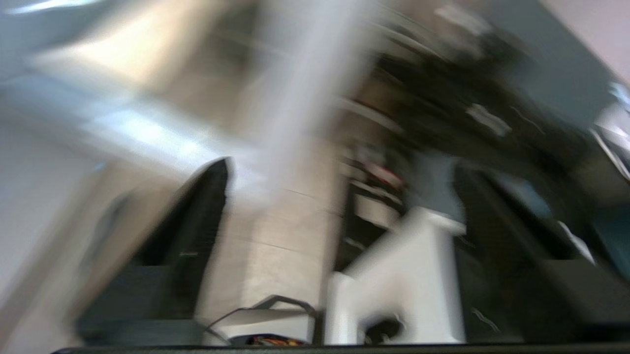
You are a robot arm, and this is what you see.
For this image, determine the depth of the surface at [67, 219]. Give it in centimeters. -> Roughly 37.7 cm.
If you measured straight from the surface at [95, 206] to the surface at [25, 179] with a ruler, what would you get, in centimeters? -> It's about 7.8 cm.
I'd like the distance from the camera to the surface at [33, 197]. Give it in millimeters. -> I'd estimate 367 mm.
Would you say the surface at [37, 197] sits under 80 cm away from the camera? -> yes
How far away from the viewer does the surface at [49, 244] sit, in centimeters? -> It's roughly 34.9 cm from the lens.
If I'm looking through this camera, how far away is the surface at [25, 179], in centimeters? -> Its depth is about 37.7 cm.
